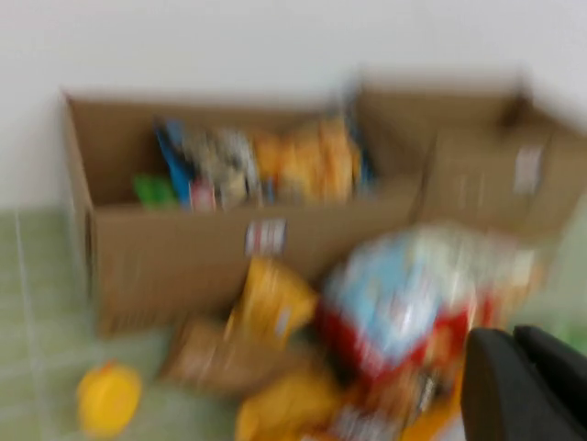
Tell me how much more distant the surface at x=501, y=38 is than the surface at x=482, y=265. (in cm) Return JSON.
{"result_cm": 24.6}
Okay, the surface at x=407, y=298 versus the surface at x=233, y=61: which one's closer to the camera? Return JSON.
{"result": "surface at x=407, y=298"}
Looking at this photo, is the surface at x=69, y=383 farther from the camera than the surface at x=305, y=137? Return JSON.
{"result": false}
What depth does the camera see the surface at x=568, y=136 at? (in cm) Return JSON.
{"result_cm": 73.6}
How far are the surface at x=69, y=383 and the surface at x=501, y=38 from each other? (in cm) Return JSON.
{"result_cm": 66.7}
distance from the surface at x=407, y=298 to the surface at x=233, y=61? (in cm) Return JSON.
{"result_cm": 32.4}
